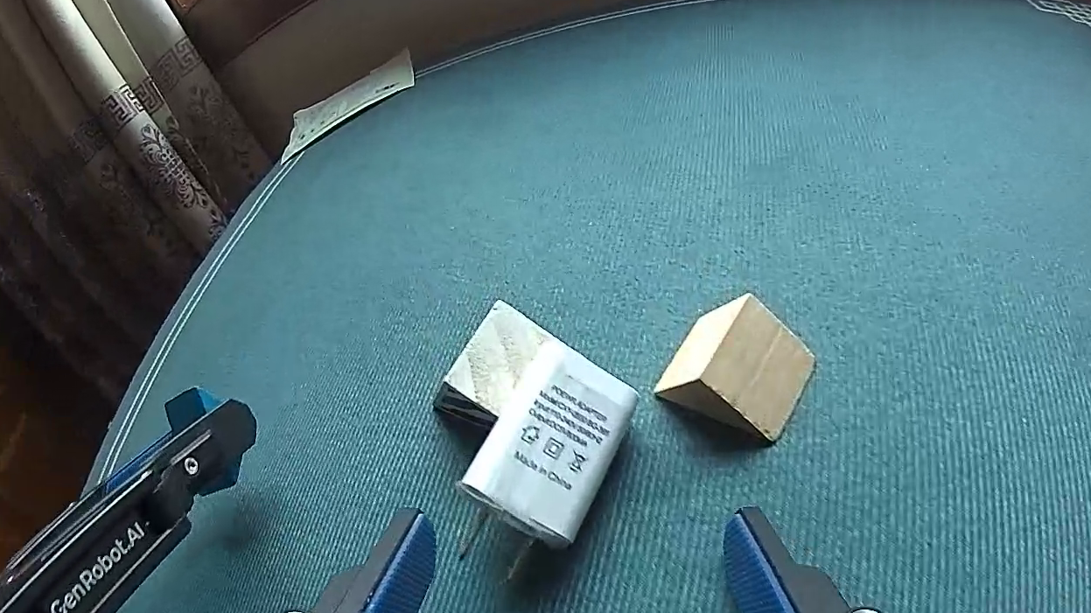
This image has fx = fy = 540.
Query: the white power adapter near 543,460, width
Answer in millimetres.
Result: From the image, the width of the white power adapter near 543,460 is estimated at 29 mm.
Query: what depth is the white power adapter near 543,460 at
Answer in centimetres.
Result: The estimated depth of the white power adapter near 543,460 from the camera is 12.5 cm.
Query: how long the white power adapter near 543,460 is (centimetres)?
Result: The object referred to as the white power adapter near 543,460 is roughly 4.4 cm long.
